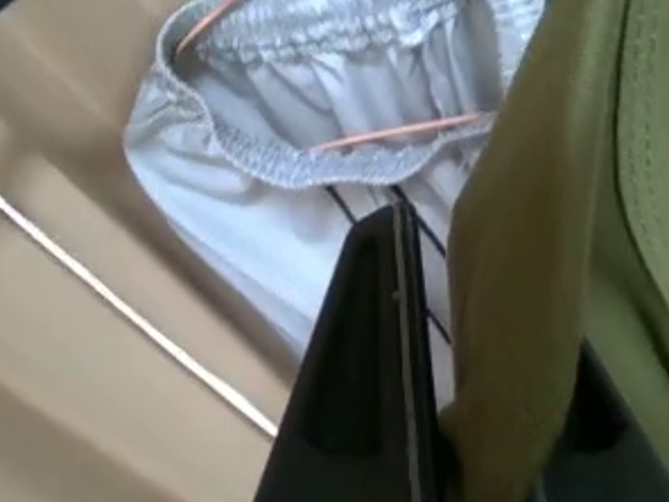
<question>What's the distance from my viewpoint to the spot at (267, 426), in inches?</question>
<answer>That's 26.4in.</answer>
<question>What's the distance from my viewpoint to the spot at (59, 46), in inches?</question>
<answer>That's 19.4in.</answer>
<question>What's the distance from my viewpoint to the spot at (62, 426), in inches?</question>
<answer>That's 24.0in.</answer>
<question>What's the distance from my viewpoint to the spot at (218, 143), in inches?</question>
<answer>That's 17.4in.</answer>
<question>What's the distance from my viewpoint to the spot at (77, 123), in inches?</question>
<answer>That's 19.9in.</answer>
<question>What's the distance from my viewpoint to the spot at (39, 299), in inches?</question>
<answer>That's 21.0in.</answer>
